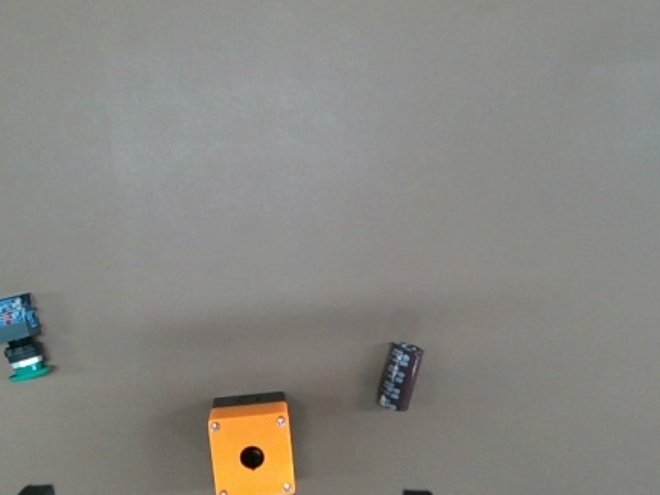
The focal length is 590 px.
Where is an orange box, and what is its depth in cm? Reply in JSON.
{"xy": [251, 450], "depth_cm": 53.6}
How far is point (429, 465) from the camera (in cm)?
59.8
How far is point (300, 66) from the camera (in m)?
0.54
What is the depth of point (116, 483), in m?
0.59
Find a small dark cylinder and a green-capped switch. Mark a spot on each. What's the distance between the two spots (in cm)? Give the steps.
Small dark cylinder: pixel (399, 376), depth ≈ 55.6 cm
Green-capped switch: pixel (19, 335), depth ≈ 53.8 cm
Offset in the image plane ≈ 35.4 cm
Depth offset = 55.6 − 53.8 = 1.8 cm
Total distance = √(offset in the image plane² + depth offset²) = √(35.4² + 1.8²) = 35.4 cm
